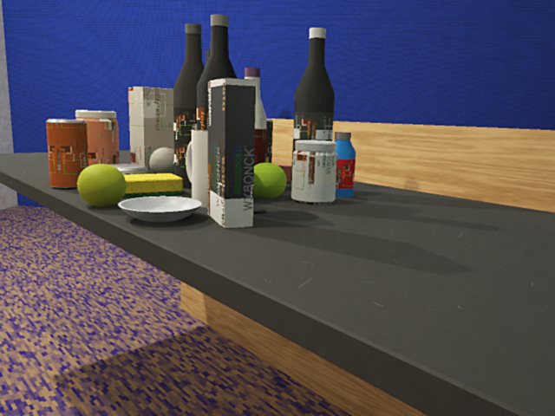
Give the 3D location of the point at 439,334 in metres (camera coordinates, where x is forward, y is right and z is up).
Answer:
(0.310, 0.109, -0.085)

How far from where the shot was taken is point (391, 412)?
3.898 ft

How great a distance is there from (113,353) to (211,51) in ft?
3.956

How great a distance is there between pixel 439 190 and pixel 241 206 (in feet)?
1.980

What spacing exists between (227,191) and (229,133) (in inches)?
2.80

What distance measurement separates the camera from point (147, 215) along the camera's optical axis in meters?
0.569

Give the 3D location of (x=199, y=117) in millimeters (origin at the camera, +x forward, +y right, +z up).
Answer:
(775, -133, 153)

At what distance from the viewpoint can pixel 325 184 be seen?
74.2cm

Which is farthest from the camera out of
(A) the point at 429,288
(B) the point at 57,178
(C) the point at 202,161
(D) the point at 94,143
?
(D) the point at 94,143

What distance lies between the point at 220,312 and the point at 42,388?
0.626 meters

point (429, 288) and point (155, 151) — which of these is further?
point (155, 151)

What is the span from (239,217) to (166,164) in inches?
17.12

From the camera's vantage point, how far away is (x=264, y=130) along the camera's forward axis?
0.912 meters

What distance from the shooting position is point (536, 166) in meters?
0.870

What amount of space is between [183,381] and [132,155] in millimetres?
766

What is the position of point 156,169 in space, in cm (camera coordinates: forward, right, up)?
(96.5, -25.5, 8.1)

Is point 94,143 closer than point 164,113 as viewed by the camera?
Yes

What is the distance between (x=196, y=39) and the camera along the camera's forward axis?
0.841 metres

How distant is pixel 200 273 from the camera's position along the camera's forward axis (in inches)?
17.31

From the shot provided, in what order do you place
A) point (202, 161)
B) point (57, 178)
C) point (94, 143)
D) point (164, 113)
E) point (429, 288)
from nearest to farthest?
point (429, 288), point (202, 161), point (57, 178), point (94, 143), point (164, 113)

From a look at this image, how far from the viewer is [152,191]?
0.774 m

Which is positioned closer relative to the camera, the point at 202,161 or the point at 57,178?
the point at 202,161

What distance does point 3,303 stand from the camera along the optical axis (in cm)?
194.8
